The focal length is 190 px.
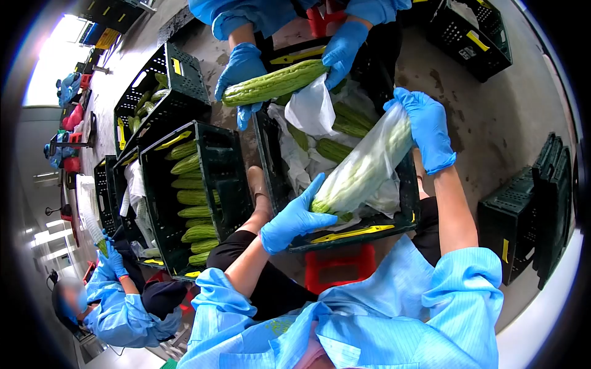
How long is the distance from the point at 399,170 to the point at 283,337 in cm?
57.1

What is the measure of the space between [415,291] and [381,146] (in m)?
0.31

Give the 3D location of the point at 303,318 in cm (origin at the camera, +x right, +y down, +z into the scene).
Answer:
(0.5, 19.1, 22.7)

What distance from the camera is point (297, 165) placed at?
593 millimetres

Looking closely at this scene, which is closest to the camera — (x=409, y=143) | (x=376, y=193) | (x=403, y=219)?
(x=409, y=143)

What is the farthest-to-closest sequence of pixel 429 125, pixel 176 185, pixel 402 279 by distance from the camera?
pixel 176 185
pixel 402 279
pixel 429 125

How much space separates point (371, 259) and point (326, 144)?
0.47 m

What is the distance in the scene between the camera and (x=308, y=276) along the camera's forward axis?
0.66 metres

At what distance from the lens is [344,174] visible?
32.5 cm

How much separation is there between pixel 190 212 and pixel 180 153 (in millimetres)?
269

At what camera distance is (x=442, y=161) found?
0.702ft

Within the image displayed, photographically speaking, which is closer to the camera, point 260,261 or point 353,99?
point 260,261

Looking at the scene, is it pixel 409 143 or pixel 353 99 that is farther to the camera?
pixel 353 99

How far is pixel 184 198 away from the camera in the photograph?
78.4 centimetres

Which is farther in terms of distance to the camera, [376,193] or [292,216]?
[376,193]

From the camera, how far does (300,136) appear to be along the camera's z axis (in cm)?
62.4

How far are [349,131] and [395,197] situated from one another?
271mm

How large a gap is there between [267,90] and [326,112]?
0.351ft

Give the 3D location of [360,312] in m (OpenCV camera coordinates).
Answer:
(0.136, 0.281, 0.342)

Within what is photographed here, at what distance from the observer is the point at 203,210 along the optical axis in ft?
2.51

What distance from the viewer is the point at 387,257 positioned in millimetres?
405

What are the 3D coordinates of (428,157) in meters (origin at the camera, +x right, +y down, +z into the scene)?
(0.191, -0.043, 0.234)

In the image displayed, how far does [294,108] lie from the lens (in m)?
0.36
